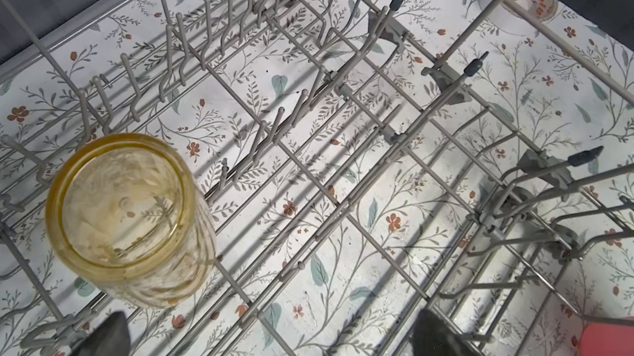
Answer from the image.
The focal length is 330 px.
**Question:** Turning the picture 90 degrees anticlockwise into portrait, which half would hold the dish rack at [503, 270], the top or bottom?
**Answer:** top

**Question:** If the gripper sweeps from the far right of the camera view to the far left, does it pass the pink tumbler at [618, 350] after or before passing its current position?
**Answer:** before

